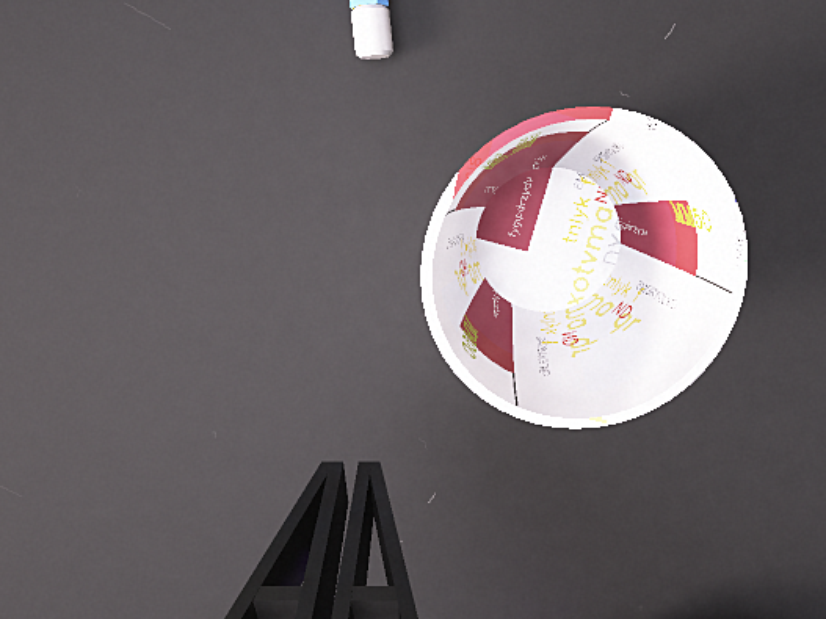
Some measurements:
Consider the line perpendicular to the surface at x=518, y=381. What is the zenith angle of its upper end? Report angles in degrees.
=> roughly 81 degrees
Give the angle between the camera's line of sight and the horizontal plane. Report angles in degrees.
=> roughly 75 degrees
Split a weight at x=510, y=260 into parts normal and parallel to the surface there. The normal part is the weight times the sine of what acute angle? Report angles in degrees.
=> roughly 90 degrees
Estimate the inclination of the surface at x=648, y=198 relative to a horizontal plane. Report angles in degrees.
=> roughly 77 degrees
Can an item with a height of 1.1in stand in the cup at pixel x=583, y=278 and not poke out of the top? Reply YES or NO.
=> YES
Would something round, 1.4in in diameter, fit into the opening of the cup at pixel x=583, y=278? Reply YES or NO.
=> YES
